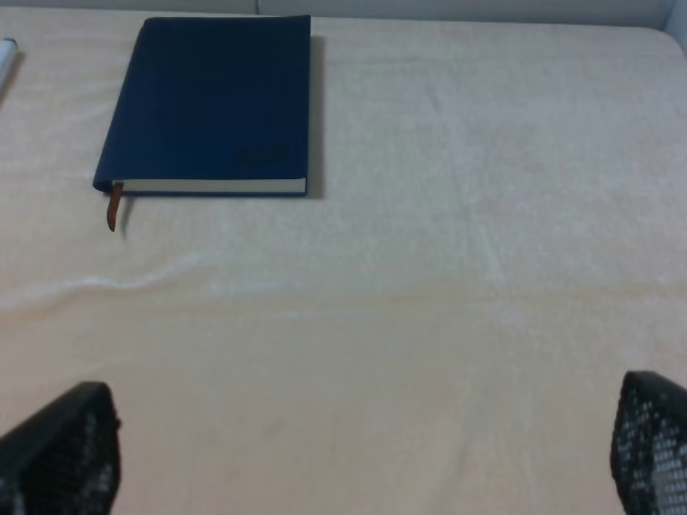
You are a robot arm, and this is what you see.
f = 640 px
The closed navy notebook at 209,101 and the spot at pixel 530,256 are 28.3 centimeters apart.
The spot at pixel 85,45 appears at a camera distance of 60.1 centimeters.
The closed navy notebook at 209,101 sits 53.1 centimeters from the camera.
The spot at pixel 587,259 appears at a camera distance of 46.3 centimeters.
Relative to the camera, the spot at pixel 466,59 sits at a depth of 60.8 centimeters.
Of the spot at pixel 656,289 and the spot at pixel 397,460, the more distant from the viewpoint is the spot at pixel 656,289.
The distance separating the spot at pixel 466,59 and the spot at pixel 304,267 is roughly 28.6 centimeters.
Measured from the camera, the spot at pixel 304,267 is 45.3 centimeters away.
